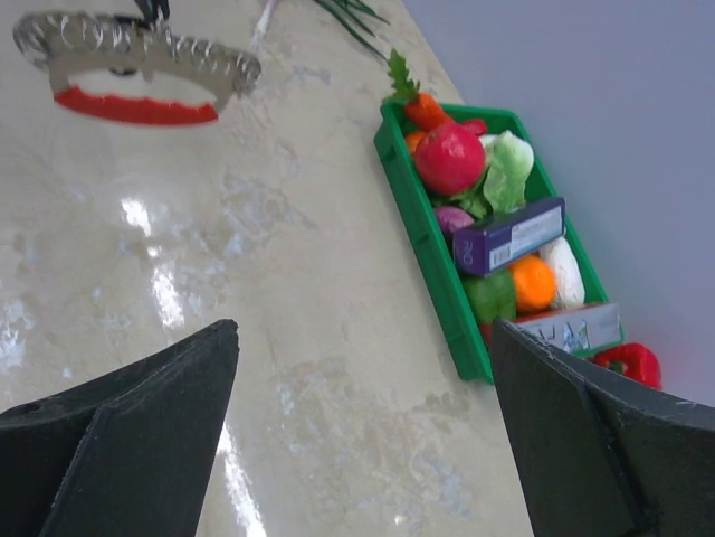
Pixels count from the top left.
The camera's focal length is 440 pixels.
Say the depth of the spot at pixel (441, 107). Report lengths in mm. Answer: 595 millimeters.
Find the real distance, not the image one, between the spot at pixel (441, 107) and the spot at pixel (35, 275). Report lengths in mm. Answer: 500 millimeters.
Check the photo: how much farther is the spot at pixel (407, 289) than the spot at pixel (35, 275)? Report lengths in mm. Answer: 158 millimeters.
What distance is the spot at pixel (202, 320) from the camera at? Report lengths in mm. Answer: 408 millimeters.
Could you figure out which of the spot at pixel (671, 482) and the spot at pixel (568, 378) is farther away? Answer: The spot at pixel (568, 378).
